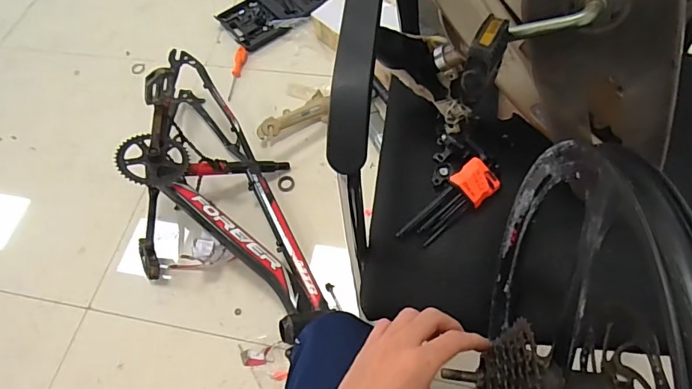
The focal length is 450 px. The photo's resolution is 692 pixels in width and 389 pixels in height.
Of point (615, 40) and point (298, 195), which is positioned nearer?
point (615, 40)

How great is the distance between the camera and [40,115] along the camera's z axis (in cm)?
136.1

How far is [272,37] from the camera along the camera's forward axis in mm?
1467

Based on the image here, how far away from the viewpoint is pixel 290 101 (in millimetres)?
1343

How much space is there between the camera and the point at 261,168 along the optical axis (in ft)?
3.862

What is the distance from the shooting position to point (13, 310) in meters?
1.106

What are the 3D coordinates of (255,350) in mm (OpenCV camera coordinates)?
(-199, 341, 992)

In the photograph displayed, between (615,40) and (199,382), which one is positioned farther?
(199,382)

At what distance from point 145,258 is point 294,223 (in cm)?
36.4

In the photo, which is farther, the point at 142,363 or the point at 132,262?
the point at 132,262

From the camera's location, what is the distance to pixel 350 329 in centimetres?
53.9

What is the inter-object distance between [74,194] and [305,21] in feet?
2.867

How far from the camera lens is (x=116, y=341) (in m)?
1.049

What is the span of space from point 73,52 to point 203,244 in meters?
0.991

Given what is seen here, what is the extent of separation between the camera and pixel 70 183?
4.353 ft

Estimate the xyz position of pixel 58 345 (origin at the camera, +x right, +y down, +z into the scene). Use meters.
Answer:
(-0.674, 0.355, 1.062)

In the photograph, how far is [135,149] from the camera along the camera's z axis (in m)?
1.043

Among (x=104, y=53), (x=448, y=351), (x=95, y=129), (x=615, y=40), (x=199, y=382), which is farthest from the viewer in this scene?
(x=104, y=53)

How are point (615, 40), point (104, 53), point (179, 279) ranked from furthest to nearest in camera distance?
point (104, 53) > point (179, 279) > point (615, 40)

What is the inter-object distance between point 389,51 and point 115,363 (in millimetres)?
922

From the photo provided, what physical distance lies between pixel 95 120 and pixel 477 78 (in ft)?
4.097

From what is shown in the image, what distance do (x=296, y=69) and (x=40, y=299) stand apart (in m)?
0.928

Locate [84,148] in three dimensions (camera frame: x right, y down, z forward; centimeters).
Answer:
(-76.8, -13.5, 133.1)
